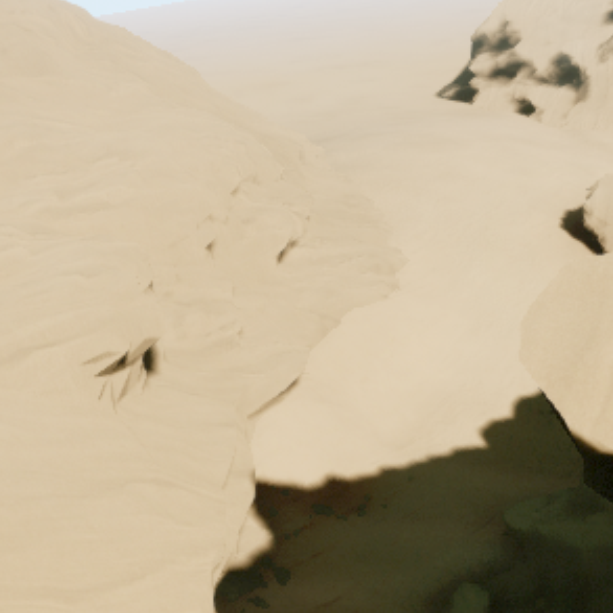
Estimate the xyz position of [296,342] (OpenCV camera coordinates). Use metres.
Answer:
(-0.22, 1.47, 31.36)

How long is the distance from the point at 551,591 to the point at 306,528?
896 cm

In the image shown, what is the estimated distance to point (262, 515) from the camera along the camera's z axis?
25.9 meters

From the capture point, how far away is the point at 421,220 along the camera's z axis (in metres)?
47.8

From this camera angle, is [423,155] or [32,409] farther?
[423,155]

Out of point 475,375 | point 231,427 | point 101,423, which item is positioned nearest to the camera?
point 101,423

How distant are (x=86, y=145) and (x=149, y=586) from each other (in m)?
18.8

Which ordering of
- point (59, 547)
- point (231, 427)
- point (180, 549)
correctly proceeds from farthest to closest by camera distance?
point (231, 427)
point (180, 549)
point (59, 547)

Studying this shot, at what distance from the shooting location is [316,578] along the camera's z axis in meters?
23.4

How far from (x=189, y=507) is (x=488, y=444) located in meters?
16.9

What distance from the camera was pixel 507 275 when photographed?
41982 mm

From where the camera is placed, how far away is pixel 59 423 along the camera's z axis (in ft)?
60.0

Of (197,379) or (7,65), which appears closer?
(197,379)

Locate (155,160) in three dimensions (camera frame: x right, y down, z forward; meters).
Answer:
(-6.12, -6.36, 29.69)

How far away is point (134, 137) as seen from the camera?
99.9ft

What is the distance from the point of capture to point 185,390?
24.6 metres

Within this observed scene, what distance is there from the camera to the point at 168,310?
2750 centimetres

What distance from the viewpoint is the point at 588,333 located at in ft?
19.0

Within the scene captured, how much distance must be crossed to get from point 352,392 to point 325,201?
17.3 m

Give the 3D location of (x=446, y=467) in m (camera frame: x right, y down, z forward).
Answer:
(6.30, 6.95, 29.60)

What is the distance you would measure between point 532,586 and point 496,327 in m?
19.2

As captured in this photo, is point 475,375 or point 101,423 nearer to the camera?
point 101,423

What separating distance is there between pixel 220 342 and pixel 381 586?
11.1 m
